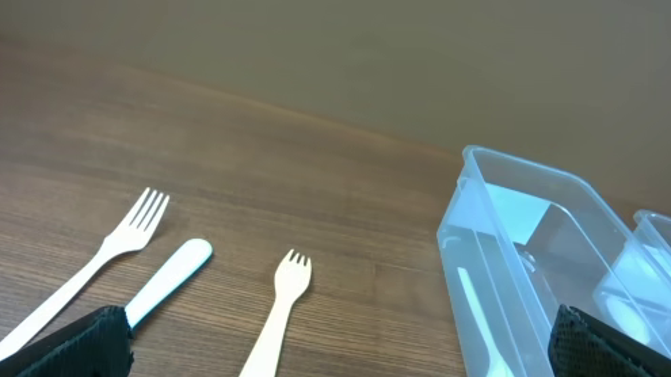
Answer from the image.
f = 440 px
[INFO] the white fork near (x=129, y=237) depth along approach from the fingertips: 20.3 centimetres
[INFO] the white fork near (x=129, y=237) lateral side relative to the gripper: left
